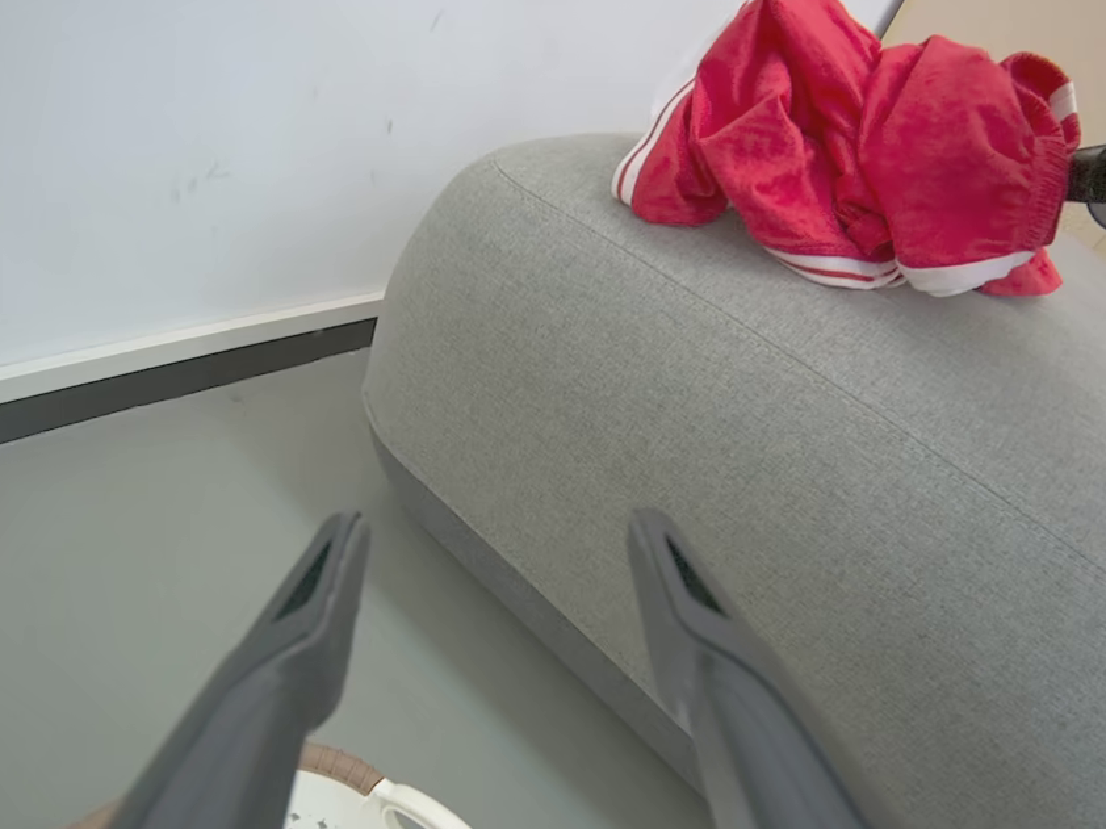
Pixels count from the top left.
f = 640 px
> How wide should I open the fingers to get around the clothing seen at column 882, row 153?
~13cm
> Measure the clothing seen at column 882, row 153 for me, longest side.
~19cm
